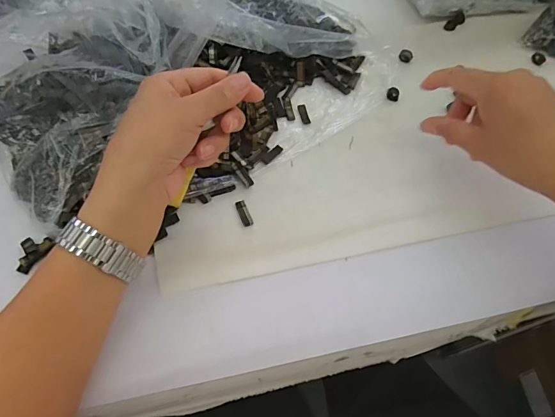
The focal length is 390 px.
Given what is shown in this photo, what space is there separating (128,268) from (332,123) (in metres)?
0.277

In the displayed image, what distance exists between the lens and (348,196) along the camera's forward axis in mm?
392

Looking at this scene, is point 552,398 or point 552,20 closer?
point 552,20

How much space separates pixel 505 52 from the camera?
0.519 metres

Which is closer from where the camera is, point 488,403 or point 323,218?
point 323,218

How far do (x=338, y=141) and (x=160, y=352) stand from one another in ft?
0.911

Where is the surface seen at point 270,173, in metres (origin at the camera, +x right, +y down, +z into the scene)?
(-0.008, -0.037, 0.404)

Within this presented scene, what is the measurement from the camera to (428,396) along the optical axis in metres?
0.551

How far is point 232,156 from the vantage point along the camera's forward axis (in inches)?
15.95

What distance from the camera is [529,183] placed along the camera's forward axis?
31.4 centimetres

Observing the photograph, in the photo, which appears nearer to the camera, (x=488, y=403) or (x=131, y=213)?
(x=131, y=213)

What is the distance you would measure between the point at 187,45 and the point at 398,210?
0.261m

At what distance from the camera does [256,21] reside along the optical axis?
423 millimetres

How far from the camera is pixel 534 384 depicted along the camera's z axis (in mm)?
877

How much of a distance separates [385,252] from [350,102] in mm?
196

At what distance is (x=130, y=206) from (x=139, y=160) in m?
0.033

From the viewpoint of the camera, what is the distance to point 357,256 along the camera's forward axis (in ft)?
1.185

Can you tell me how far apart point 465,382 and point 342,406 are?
1.925 feet

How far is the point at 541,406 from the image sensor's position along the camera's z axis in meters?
0.863

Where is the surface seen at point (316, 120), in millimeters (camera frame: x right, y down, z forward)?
(45, -102, 447)

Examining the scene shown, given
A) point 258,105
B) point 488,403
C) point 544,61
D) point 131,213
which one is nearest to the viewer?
point 131,213

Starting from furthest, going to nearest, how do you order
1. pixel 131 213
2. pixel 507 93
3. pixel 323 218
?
pixel 323 218
pixel 507 93
pixel 131 213

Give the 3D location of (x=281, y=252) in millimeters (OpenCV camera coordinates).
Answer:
(3, 41, 361)
